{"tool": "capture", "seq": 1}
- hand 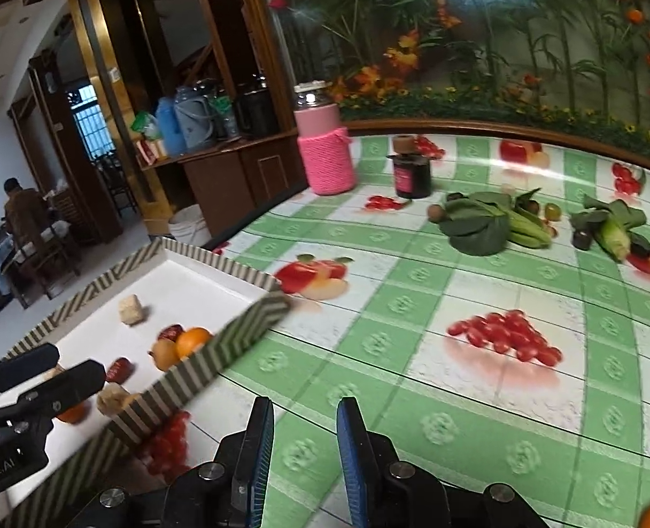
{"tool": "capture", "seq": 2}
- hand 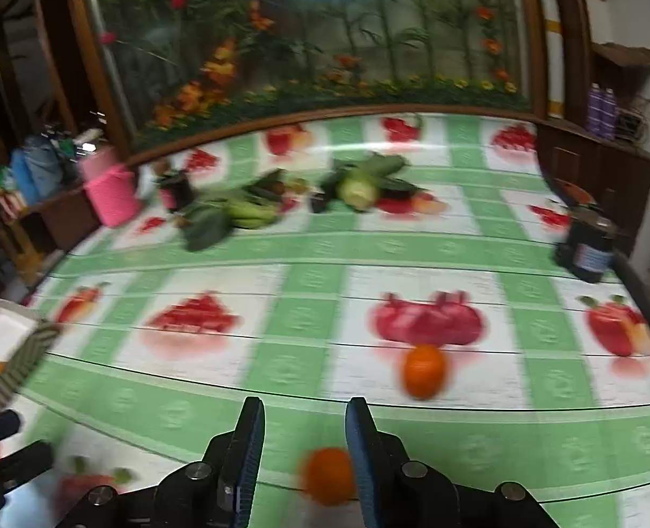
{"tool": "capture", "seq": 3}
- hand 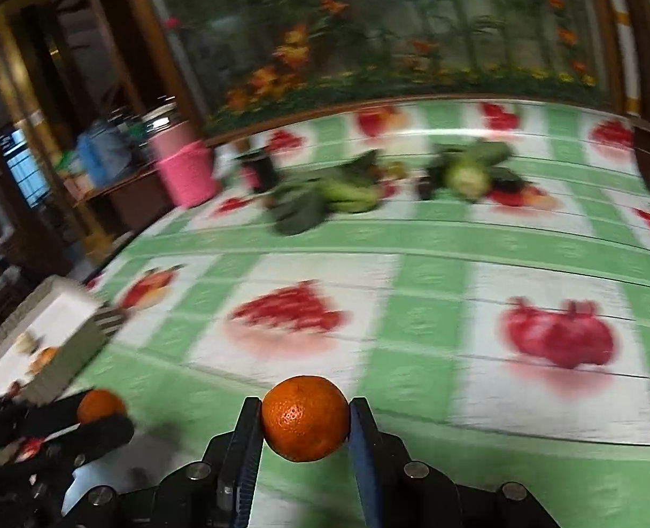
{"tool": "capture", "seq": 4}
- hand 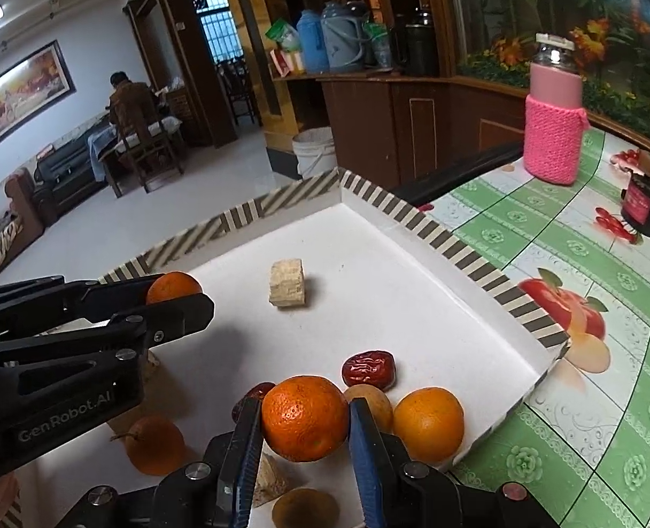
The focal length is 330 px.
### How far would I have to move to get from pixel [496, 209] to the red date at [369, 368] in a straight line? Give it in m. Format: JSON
{"result_m": 0.235}

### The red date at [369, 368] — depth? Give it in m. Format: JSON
{"result_m": 0.157}

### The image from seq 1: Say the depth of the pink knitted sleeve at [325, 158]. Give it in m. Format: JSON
{"result_m": 0.502}

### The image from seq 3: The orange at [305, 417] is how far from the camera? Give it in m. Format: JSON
{"result_m": 0.100}

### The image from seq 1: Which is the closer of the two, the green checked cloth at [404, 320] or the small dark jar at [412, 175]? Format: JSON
{"result": "green checked cloth"}

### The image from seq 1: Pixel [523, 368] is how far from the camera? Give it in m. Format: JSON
{"result_m": 0.200}

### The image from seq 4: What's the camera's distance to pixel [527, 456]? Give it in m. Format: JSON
{"result_m": 0.125}

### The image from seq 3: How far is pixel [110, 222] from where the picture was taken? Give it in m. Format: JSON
{"result_m": 1.881}

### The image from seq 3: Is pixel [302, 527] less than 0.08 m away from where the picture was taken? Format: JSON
{"result": false}

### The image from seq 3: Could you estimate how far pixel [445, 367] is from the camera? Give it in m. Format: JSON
{"result_m": 0.178}

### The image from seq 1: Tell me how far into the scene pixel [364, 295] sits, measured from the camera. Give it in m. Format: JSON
{"result_m": 0.301}

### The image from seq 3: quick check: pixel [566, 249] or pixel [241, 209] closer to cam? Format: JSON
{"result": "pixel [566, 249]"}

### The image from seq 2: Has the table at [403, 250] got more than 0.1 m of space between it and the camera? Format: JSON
{"result": true}

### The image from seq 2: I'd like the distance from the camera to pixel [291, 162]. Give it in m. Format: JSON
{"result_m": 0.563}

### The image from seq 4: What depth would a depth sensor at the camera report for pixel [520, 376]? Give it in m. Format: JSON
{"result_m": 0.157}

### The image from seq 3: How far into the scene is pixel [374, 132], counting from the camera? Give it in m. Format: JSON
{"result_m": 0.521}

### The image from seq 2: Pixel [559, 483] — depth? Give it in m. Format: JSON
{"result_m": 0.121}

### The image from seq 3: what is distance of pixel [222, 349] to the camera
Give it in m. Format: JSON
{"result_m": 0.234}

